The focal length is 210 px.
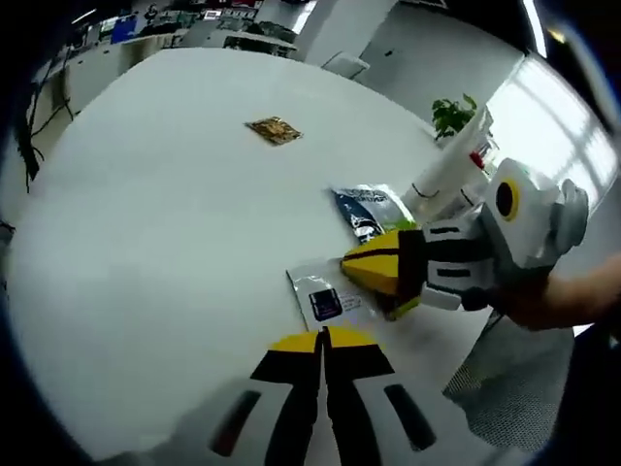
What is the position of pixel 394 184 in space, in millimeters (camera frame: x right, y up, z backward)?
(128, 76, -307)

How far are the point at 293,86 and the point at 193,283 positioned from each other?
51.0 centimetres

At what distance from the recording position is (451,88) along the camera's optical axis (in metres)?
1.677

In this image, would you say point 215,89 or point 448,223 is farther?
point 215,89

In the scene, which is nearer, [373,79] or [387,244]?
[387,244]

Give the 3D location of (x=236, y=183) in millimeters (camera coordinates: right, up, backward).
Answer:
(-75, 47, -181)

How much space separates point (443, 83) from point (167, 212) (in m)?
3.071

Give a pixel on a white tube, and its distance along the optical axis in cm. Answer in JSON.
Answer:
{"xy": [451, 170], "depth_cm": 22.3}

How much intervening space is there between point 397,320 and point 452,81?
2998 mm

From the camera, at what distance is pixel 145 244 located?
0.114 m

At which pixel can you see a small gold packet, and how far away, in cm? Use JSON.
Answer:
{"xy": [274, 129], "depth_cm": 25.9}

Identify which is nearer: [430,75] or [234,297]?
[234,297]

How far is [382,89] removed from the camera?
8.208 feet

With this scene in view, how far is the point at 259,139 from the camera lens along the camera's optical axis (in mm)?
235

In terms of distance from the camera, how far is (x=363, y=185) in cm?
26.2

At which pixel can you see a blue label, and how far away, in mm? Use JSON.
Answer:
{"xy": [325, 301], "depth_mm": 151}

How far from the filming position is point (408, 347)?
152 millimetres

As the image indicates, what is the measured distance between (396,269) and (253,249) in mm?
108

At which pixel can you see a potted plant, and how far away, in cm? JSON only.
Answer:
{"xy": [446, 115], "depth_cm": 73.1}

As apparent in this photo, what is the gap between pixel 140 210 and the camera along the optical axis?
12.4 cm

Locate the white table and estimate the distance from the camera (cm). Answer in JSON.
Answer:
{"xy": [155, 223], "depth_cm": 12.6}

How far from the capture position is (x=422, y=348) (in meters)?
0.157
